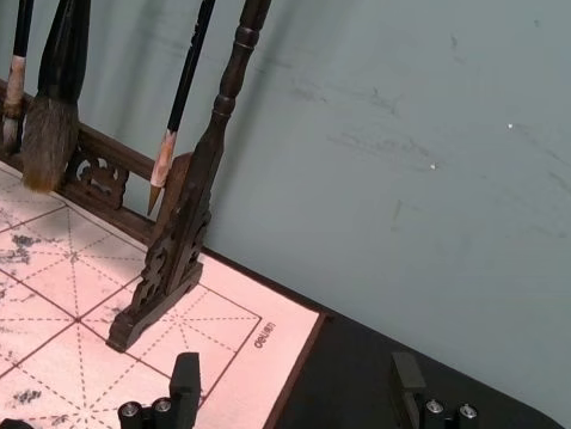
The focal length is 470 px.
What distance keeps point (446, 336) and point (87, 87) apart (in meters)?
0.400

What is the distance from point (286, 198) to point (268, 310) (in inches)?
3.90

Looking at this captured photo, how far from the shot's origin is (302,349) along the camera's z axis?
14.32 inches

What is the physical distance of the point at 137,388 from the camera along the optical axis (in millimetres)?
282

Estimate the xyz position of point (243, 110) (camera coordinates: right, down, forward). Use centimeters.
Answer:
(-3.7, -9.0, 40.6)

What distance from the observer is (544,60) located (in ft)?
1.111

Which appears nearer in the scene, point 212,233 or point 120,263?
point 120,263

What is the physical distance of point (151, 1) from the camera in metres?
0.397

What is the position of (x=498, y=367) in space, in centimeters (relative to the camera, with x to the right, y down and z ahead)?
(19.1, 13.7, 42.0)

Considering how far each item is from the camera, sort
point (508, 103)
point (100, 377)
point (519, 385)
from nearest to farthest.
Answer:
point (100, 377), point (508, 103), point (519, 385)

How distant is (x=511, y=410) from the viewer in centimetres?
39.6

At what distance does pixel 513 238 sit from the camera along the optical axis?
383 millimetres

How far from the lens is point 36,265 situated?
338mm

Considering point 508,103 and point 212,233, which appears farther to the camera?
point 212,233

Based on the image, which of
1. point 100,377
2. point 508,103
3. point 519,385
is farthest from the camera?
point 519,385

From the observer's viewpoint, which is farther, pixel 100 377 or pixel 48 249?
pixel 48 249

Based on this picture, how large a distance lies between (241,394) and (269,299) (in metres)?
0.110

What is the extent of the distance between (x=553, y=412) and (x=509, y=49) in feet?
1.039

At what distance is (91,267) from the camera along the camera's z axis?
359 millimetres

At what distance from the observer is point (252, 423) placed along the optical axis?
289mm

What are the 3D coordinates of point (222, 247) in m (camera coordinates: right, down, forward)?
(-0.060, 0.032, 0.447)

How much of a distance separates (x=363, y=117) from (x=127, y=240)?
226mm

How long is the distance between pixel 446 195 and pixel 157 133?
0.261 meters
